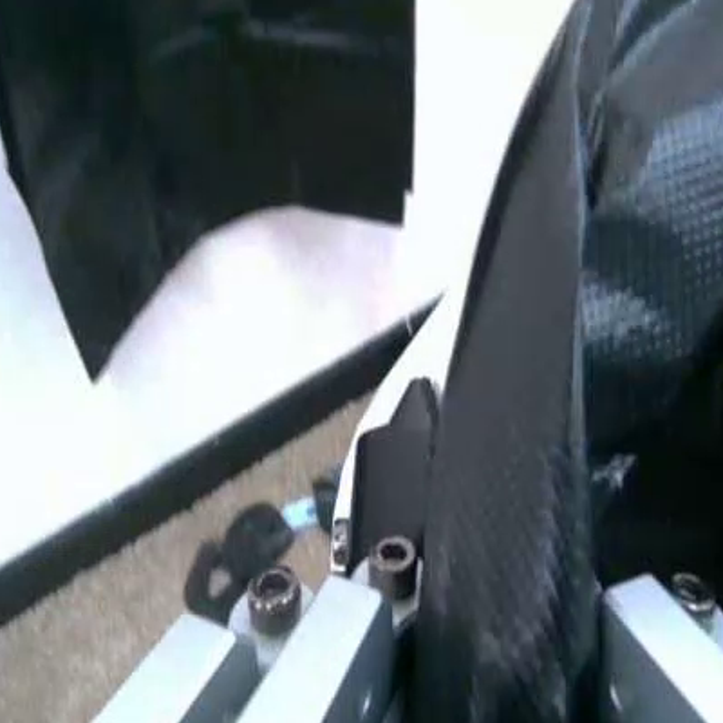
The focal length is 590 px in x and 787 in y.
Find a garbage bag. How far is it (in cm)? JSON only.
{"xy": [169, 105], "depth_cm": 37.1}
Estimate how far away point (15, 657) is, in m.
0.531
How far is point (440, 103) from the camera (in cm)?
52.9
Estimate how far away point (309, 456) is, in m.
0.642
